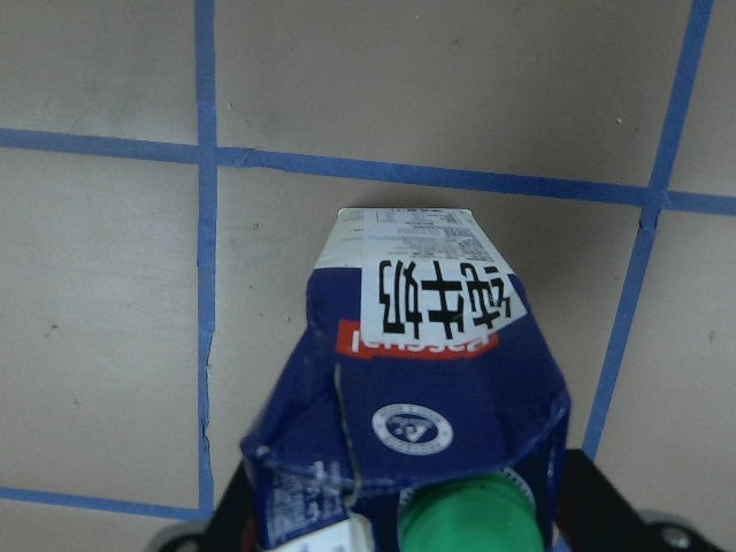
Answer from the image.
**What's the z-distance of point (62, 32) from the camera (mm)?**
roughly 268 millimeters

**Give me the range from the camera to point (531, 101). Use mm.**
roughly 267 millimeters

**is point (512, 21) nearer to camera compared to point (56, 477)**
yes

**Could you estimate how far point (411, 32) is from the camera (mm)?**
roughly 260 millimeters

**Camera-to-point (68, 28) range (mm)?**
roughly 267 millimeters

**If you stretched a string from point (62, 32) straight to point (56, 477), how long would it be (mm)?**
roughly 277 millimeters

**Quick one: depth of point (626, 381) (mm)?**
roughly 313 millimeters

